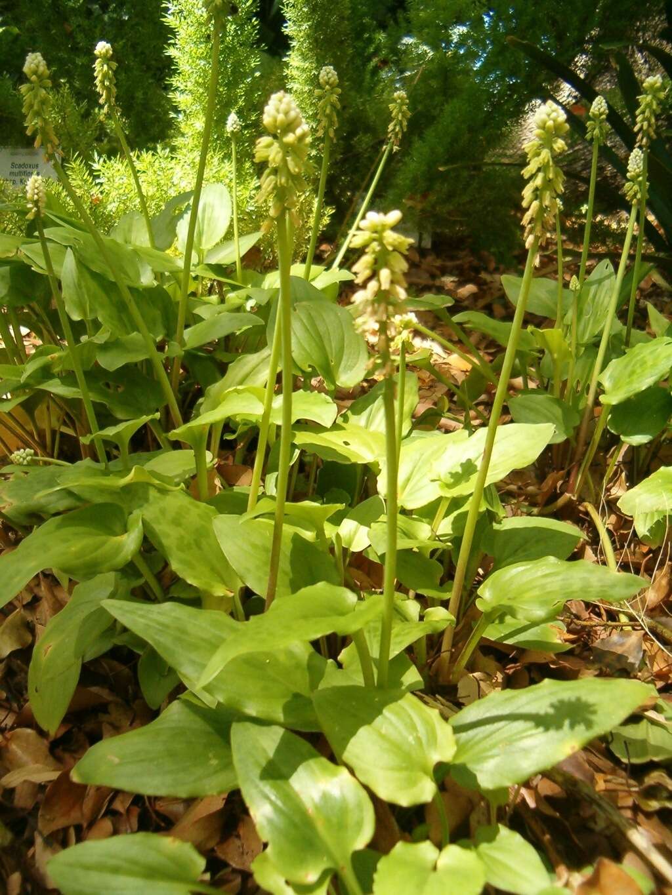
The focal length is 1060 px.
approx. length of the green flower stalk at (537,235)	28.0 cm
viewer distance to the broad green leaf at (536,728)	49.0 cm
